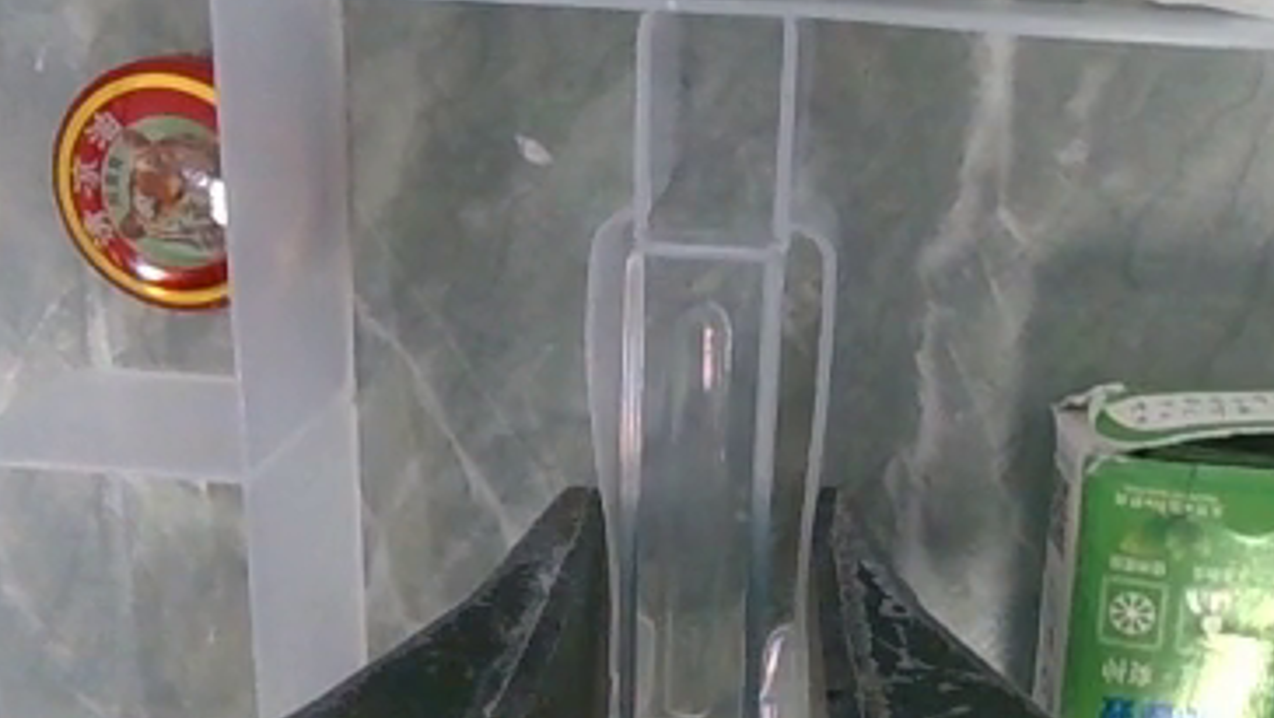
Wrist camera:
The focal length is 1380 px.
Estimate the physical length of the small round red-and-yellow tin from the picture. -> That's around 2.5cm.
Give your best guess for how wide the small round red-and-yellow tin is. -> Maybe 1.8cm.
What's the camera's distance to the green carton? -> Depth: 12.9cm.
